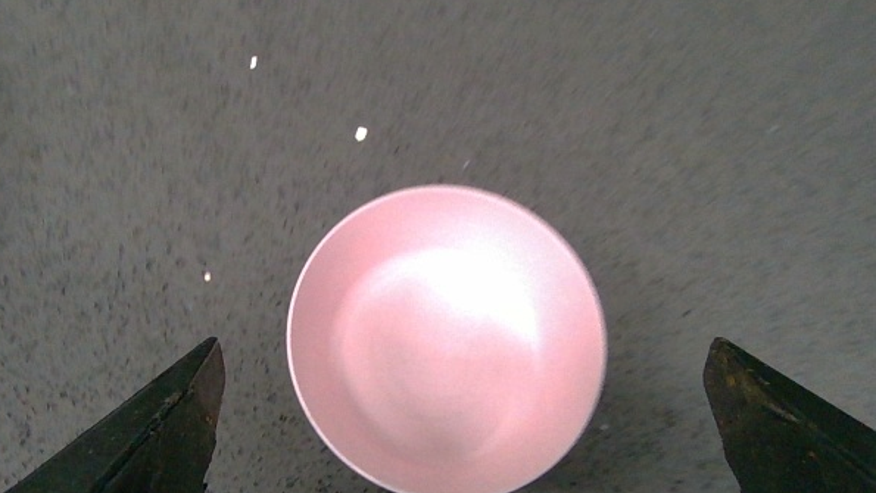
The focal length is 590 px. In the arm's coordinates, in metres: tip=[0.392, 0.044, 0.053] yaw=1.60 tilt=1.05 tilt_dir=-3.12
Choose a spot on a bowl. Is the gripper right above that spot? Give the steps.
Bowl: pixel (449, 343)
Going straight down, the gripper lands at: (409, 469)
Offset right in the image ~ 0.017 m
Offset up in the image ~ 0.054 m
Image right, in the arm's axes = (cos(yaw), sin(yaw)) = (cos(1.60), sin(1.60)) = (-0.029, 1.000)
Image up, in the arm's axes = (-sin(yaw), cos(yaw)) = (-1.000, -0.029)
Move = offset right * image right + offset up * image up = 0.017 * (-0.029, 1.000) + 0.054 * (-1.000, -0.029) = (-0.054, 0.015) m
Target = tip + move = (0.392, 0.044) + (-0.054, 0.015) = (0.338, 0.059) m
Distance to move = sqrt((-0.054)**2 + 0.015**2) = 0.056 m
Lined up (within 0.02 m)? 0.056 >= 0.02, so no
